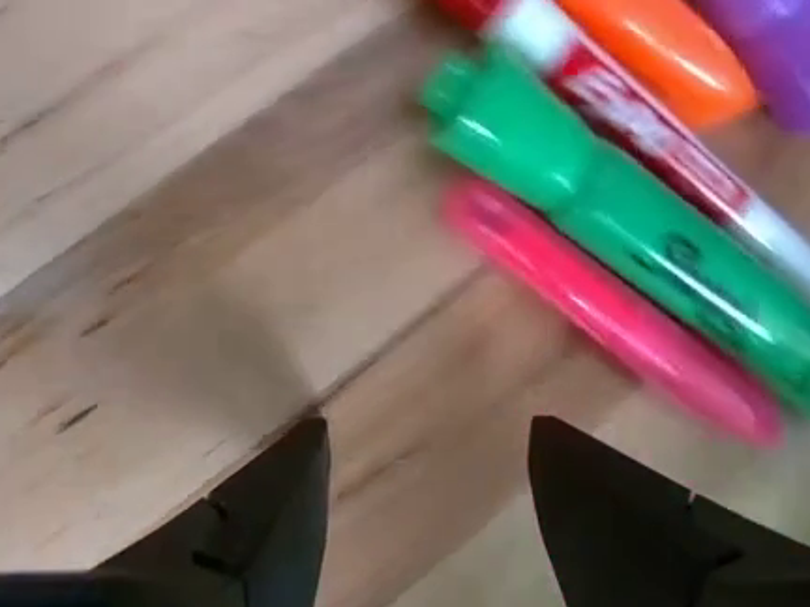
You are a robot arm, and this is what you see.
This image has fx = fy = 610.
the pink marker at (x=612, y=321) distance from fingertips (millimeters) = 38
